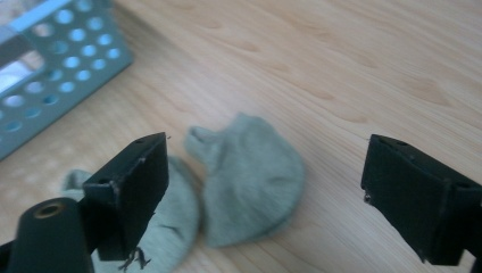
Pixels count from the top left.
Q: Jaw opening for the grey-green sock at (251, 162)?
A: around 64 mm
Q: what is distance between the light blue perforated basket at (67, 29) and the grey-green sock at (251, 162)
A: around 151 mm
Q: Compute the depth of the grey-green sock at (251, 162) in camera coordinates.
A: around 171 mm
